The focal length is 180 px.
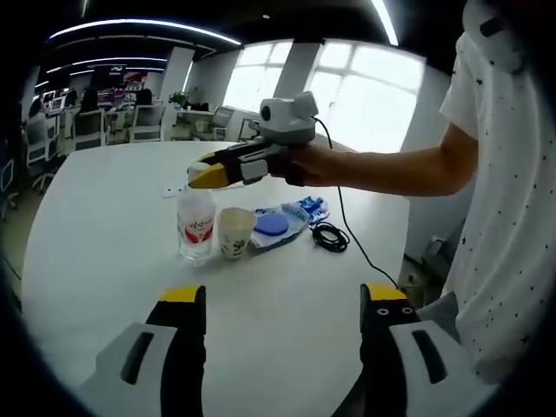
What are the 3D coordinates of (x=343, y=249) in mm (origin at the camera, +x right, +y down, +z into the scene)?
(162, 116, 464)

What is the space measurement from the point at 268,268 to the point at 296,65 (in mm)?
3426

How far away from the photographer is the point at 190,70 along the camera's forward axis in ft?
15.114

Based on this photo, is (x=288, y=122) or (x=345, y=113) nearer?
(x=288, y=122)

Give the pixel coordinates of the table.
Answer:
[114,234]

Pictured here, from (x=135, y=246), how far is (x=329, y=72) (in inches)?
124.91

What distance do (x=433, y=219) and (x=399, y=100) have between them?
1615 millimetres

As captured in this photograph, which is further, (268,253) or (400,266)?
(400,266)

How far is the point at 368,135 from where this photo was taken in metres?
2.181

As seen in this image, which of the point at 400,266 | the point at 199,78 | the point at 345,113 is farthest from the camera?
the point at 199,78

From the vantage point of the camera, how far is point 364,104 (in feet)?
6.900

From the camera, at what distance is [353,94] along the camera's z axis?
7.096 ft

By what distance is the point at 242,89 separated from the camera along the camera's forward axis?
3.540m

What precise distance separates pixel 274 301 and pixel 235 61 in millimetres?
5193

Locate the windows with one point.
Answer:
(347, 95)

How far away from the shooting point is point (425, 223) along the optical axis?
1.806 m

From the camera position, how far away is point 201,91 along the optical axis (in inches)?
178.43

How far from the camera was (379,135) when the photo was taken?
208.8 cm

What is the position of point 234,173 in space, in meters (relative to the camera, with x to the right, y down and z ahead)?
(-0.057, -0.038, 0.203)
